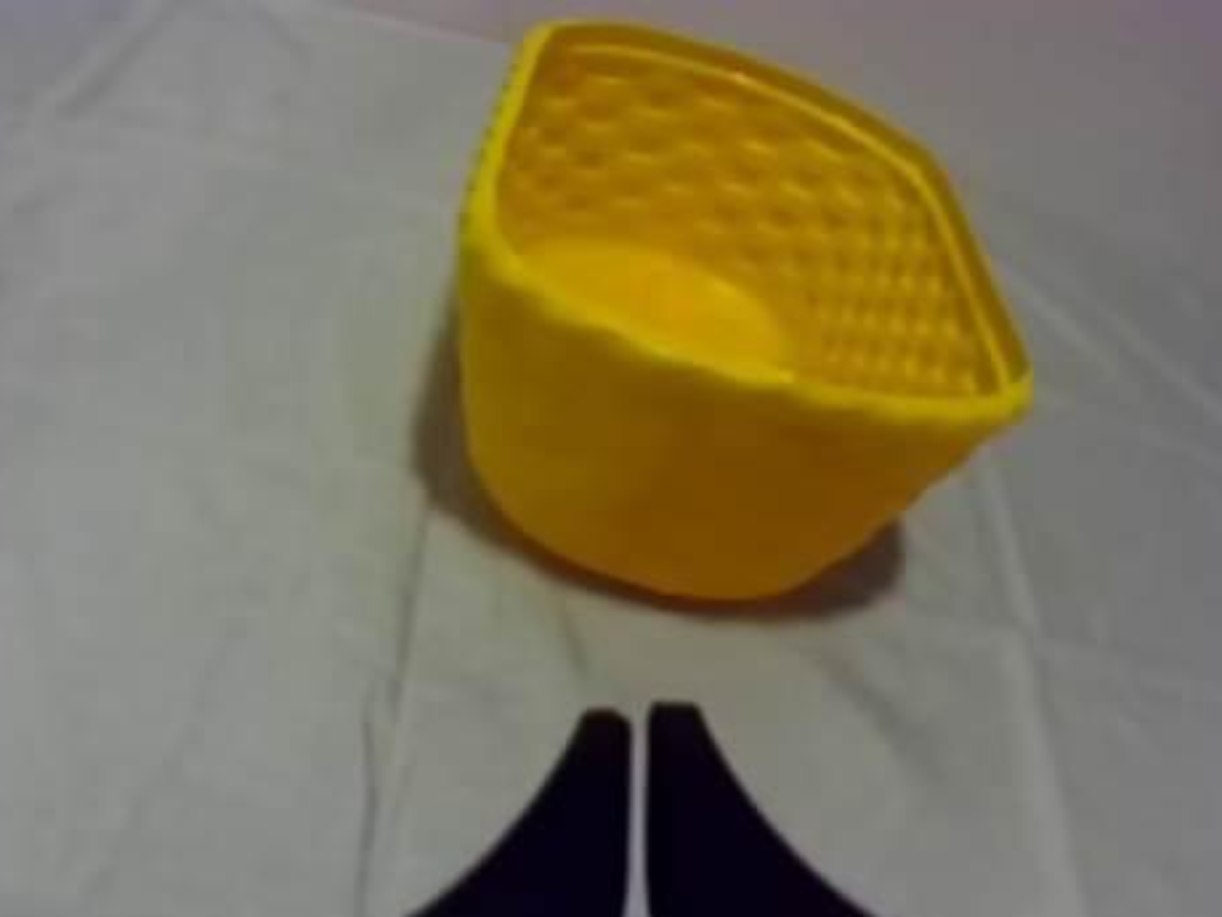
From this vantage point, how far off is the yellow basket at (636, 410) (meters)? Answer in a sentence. The yellow basket at (636, 410) lies at roughly 0.252m from the camera.
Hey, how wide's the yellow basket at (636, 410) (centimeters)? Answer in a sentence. In reality, the yellow basket at (636, 410) is 15.0cm wide.
